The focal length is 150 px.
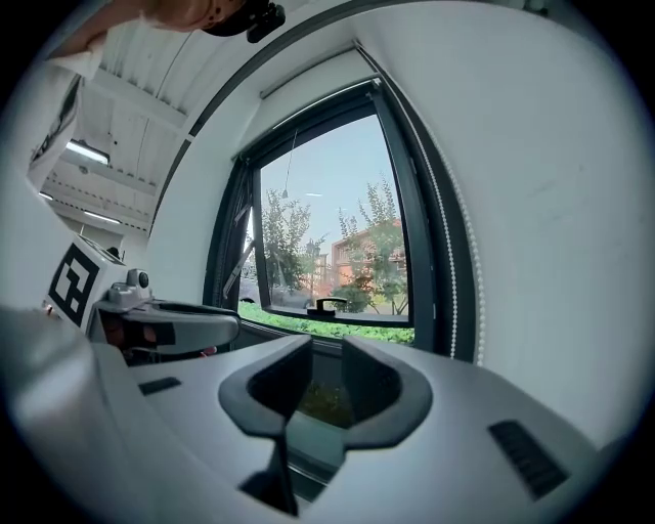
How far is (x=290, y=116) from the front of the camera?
1.494 ft

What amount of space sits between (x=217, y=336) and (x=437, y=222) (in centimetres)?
31.1

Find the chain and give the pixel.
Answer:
[448,236]

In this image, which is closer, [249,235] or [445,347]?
[445,347]

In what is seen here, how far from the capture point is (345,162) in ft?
1.705

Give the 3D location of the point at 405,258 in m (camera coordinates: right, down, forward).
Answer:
(0.229, -0.001, 0.419)

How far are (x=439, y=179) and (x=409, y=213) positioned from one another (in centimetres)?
7.5

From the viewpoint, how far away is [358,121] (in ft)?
1.598

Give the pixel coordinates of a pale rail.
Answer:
(307, 75)

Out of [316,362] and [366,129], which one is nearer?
[316,362]

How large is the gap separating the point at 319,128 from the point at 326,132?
0.042 m

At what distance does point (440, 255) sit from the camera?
0.670ft

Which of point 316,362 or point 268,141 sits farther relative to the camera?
point 268,141

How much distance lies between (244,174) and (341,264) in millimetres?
648

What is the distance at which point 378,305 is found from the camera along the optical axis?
46.7cm

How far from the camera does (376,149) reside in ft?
1.509

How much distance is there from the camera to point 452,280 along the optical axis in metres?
0.169

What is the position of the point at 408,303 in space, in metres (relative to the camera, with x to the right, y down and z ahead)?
(0.239, 0.130, 0.410)

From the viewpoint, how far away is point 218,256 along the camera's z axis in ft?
1.828
